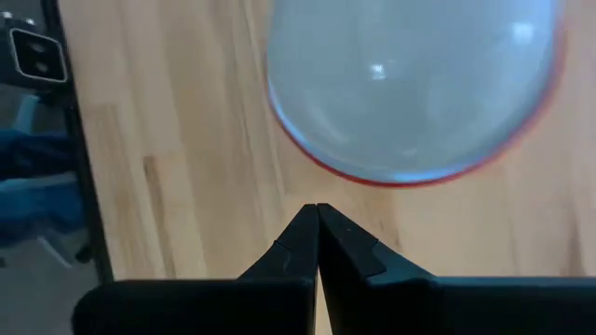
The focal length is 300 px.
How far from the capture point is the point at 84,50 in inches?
12.13

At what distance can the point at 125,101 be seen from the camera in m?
0.304

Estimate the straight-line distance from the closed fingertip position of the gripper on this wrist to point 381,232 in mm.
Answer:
177

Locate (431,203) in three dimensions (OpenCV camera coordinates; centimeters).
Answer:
(11.7, 3.0, 25.9)

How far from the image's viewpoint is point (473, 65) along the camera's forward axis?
24.4 cm

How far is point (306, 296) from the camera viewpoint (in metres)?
0.038

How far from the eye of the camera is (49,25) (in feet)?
1.002

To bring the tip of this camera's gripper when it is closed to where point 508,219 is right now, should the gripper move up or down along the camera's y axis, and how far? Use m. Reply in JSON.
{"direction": "down", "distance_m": 0.024}

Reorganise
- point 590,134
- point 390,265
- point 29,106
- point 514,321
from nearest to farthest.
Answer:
point 514,321 < point 390,265 < point 590,134 < point 29,106

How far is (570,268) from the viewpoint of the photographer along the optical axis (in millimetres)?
243

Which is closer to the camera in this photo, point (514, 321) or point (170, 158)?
point (514, 321)

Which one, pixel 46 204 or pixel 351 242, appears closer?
pixel 351 242

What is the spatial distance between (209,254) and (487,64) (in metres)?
0.300

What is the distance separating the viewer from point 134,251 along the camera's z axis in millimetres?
315

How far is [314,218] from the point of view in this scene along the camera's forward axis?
0.301 feet

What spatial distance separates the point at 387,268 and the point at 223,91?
256mm

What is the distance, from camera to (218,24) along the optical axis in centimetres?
28.1

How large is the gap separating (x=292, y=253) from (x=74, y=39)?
364mm

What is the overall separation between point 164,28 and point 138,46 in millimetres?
33

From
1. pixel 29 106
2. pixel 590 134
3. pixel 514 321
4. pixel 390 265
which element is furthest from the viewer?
pixel 29 106

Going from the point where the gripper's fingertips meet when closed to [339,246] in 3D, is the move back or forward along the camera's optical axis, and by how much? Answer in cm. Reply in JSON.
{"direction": "back", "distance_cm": 3.5}

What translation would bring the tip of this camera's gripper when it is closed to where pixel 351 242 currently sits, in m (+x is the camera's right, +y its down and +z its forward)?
(0.003, 0.000, -0.034)

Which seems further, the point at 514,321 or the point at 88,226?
the point at 88,226

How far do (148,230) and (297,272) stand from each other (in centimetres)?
29.5

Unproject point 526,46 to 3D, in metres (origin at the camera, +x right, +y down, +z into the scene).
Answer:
(0.185, -0.098, 0.240)

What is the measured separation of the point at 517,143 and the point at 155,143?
32.5 cm

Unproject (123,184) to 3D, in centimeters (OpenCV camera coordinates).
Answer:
(-17.9, 1.7, 31.1)
